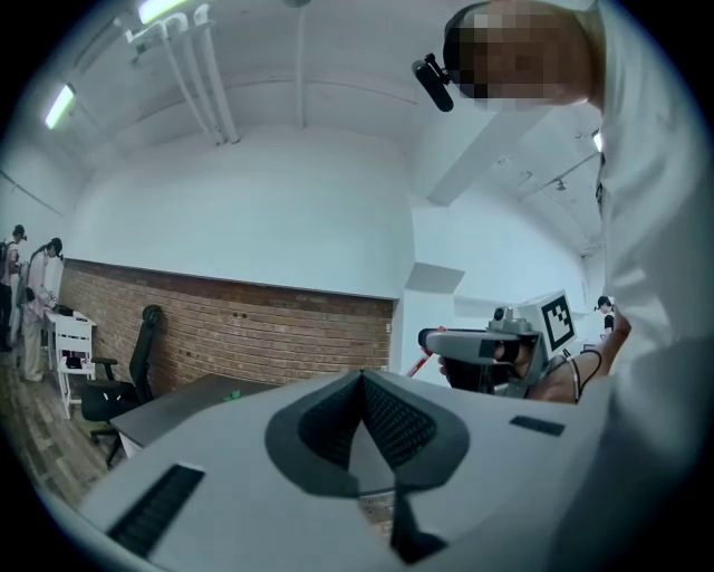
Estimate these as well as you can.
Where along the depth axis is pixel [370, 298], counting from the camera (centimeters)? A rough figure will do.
About 122 centimeters

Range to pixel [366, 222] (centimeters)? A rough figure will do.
About 119 centimeters

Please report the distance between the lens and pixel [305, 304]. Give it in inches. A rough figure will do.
About 44 inches

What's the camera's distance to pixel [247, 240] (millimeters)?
About 992 millimeters

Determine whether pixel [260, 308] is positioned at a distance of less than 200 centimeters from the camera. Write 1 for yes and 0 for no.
1

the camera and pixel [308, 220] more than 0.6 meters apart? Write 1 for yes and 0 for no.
1

